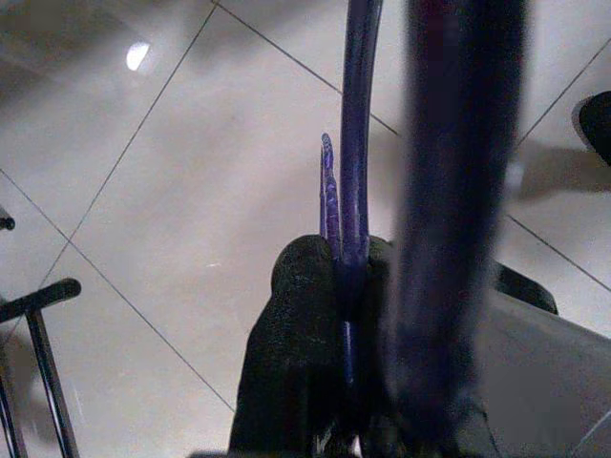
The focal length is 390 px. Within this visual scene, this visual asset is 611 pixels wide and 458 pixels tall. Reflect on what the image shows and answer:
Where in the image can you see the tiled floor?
[191, 190]

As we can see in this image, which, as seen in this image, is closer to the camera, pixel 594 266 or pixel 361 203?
pixel 361 203

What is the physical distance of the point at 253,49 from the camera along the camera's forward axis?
69.1cm

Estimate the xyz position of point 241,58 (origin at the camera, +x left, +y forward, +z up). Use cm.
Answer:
(11.3, 69.8, 31.0)

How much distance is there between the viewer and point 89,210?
2.676 feet

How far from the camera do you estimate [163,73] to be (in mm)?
755

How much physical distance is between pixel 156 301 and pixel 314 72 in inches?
20.60

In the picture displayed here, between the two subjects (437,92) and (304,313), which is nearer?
(304,313)

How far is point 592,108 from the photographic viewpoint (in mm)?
534

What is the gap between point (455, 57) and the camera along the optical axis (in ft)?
0.29

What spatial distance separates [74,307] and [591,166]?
978 millimetres

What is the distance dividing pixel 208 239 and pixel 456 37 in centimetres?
67.4

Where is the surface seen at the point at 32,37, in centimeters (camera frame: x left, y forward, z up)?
(61.2, 87.9, 43.7)

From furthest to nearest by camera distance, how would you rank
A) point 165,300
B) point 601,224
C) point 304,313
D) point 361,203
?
point 165,300 → point 601,224 → point 361,203 → point 304,313

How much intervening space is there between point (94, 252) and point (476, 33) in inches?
34.39

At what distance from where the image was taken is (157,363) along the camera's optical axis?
2.520ft

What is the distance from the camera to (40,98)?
2.866 ft

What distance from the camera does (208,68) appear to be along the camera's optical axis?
2.361ft
